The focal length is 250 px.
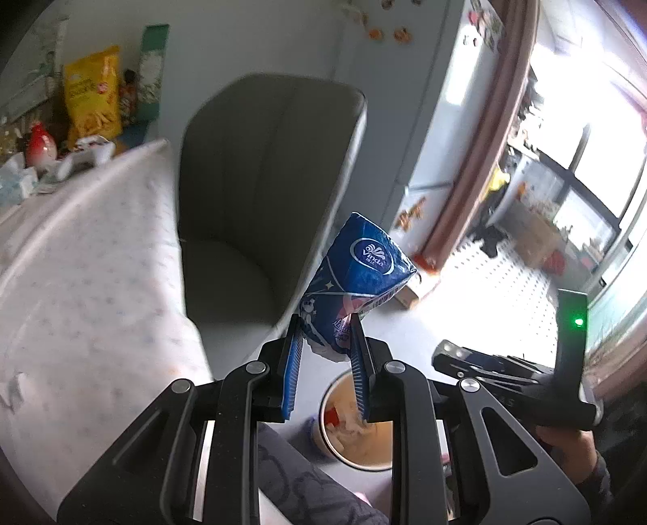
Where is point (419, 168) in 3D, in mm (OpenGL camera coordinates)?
(338, 317, -783)

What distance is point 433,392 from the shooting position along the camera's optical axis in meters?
0.066

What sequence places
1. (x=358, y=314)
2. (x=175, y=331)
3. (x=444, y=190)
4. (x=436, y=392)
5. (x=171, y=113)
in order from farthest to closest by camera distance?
(x=444, y=190)
(x=171, y=113)
(x=175, y=331)
(x=358, y=314)
(x=436, y=392)

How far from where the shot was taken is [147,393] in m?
0.119

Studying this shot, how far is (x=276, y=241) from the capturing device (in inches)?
20.54

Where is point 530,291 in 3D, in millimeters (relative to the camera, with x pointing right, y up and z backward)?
(1726, -274, -1517)

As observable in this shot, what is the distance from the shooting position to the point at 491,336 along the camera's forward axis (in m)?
1.117

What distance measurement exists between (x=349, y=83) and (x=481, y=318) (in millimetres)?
1387

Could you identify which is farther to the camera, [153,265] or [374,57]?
[374,57]

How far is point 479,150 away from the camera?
88.4cm

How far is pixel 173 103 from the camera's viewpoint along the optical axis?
2.103ft

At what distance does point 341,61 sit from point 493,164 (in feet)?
2.634

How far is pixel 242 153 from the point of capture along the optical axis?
521mm

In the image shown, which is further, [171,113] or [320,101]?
[171,113]

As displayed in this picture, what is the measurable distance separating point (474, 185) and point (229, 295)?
43.63 inches

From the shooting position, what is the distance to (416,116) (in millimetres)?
678

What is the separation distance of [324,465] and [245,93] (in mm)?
1095

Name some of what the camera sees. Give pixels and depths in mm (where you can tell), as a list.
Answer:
- round tan waste bin (356, 428): 557 mm
- blue Vinda tissue packet (356, 279): 115 mm
- grey chair (259, 162): 518 mm
- white-clothed table (81, 283)
